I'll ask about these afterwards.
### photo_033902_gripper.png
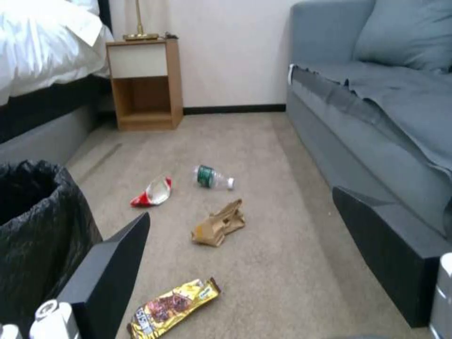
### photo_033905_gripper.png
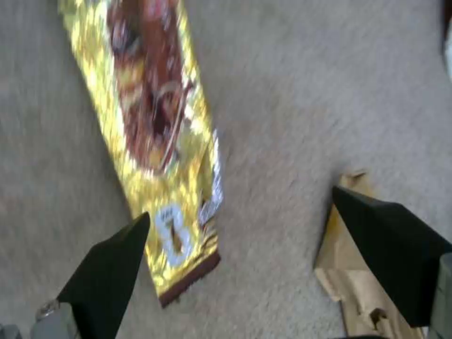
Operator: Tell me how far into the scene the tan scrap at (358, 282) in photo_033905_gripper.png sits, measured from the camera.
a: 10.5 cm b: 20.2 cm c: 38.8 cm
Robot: b: 20.2 cm
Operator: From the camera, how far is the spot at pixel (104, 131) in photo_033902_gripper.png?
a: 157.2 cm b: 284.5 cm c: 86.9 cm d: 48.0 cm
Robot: a: 157.2 cm
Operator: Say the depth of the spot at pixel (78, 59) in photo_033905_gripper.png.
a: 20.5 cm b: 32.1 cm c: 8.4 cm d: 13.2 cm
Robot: d: 13.2 cm
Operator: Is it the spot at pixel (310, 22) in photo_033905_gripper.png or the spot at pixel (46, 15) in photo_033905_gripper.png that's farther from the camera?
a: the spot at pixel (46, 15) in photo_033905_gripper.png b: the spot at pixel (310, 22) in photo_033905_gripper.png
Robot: b: the spot at pixel (310, 22) in photo_033905_gripper.png
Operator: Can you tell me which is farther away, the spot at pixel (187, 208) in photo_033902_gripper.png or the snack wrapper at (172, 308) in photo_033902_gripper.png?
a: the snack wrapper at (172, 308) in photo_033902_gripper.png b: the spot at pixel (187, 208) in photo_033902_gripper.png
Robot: b: the spot at pixel (187, 208) in photo_033902_gripper.png
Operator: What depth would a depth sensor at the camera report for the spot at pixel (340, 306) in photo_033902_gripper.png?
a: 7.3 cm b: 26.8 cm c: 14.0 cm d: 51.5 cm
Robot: d: 51.5 cm
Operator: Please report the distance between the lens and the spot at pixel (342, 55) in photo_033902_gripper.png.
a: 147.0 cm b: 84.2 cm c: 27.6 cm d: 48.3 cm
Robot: a: 147.0 cm
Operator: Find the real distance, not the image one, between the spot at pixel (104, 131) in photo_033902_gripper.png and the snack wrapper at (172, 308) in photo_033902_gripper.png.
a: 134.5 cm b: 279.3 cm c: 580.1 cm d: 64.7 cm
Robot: a: 134.5 cm
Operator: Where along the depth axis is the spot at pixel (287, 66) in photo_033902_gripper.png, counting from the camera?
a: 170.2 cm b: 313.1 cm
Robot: a: 170.2 cm
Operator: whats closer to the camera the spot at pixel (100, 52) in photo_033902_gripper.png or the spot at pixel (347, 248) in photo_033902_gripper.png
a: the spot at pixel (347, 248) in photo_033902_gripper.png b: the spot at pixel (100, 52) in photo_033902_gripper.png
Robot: a: the spot at pixel (347, 248) in photo_033902_gripper.png
